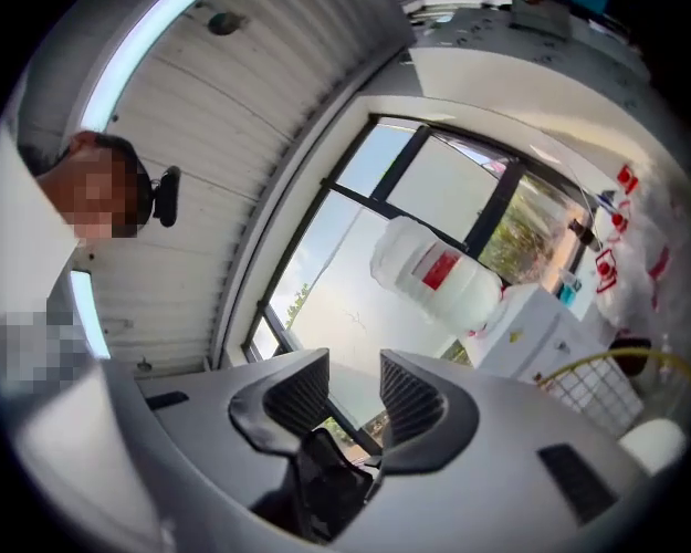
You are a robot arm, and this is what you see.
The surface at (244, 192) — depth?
Roughly 137 cm from the viewpoint.
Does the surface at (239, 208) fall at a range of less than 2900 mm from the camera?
Yes
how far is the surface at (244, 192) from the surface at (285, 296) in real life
About 112 cm apart.
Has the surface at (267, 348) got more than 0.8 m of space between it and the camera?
Yes
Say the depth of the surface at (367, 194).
Looks like 130 cm.
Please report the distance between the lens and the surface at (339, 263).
It's roughly 137 cm from the lens.
